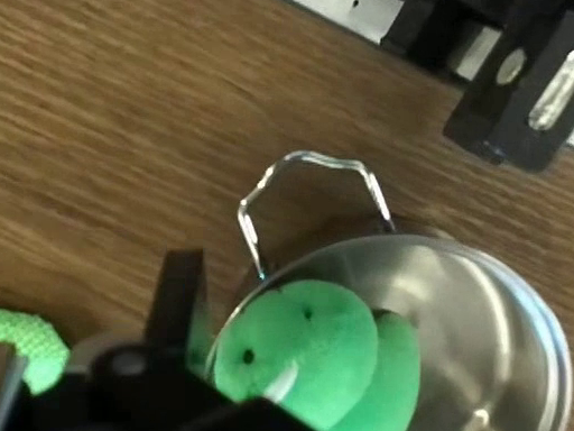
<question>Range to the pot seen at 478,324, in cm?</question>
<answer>23.9 cm</answer>
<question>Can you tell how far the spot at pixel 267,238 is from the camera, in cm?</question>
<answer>23.9 cm</answer>
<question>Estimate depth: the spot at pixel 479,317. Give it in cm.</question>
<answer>23.8 cm</answer>
